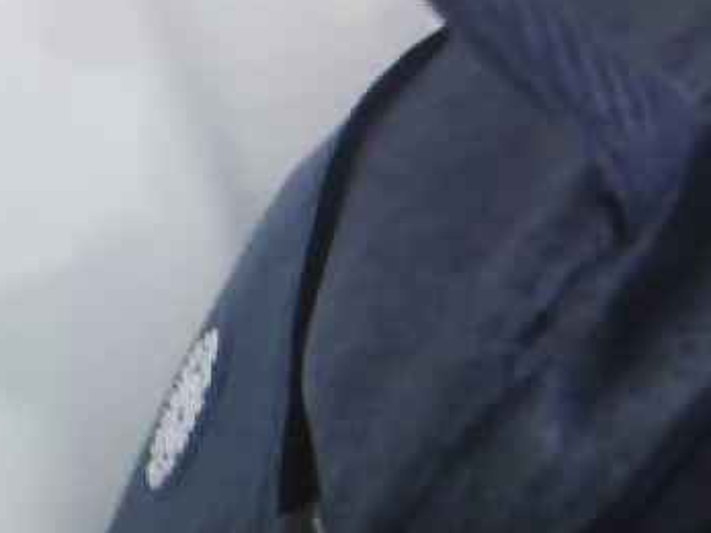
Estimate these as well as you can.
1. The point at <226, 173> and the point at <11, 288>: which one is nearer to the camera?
The point at <11, 288>.
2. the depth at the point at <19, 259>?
Approximately 10.0 inches.
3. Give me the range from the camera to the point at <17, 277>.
Approximately 9.8 inches.
